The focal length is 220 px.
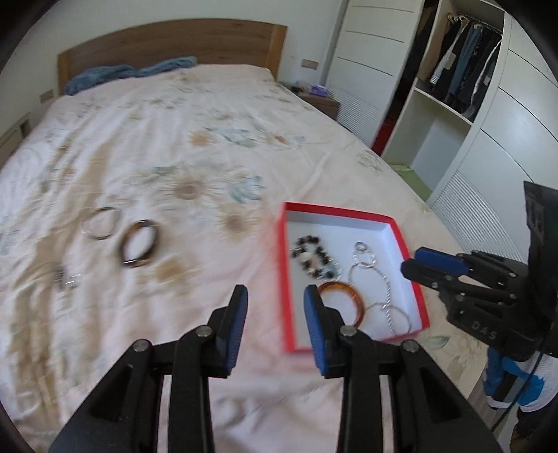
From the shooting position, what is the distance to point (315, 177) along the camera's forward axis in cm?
41.8

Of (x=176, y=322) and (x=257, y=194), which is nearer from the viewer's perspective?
(x=176, y=322)

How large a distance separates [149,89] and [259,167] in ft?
2.898

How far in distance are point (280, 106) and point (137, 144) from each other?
1.925ft

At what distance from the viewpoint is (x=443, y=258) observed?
0.154m

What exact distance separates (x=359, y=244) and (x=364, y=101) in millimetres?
1520

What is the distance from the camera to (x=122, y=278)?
229mm

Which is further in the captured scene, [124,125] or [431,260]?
[124,125]

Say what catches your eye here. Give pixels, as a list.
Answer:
- clip (66,278)

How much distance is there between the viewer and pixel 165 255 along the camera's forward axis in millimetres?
258

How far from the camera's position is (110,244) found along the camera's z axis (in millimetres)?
255

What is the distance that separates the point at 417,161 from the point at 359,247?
177.3 cm

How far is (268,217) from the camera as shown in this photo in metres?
0.330

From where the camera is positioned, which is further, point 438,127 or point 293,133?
point 438,127

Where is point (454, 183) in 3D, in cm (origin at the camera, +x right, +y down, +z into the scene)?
(100.3, -28.7, 86.9)

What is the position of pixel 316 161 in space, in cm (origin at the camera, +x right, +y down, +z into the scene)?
(9.3, -16.8, 46.4)

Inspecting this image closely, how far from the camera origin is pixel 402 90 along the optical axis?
103.3 centimetres

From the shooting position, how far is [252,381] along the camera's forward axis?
0.597 ft
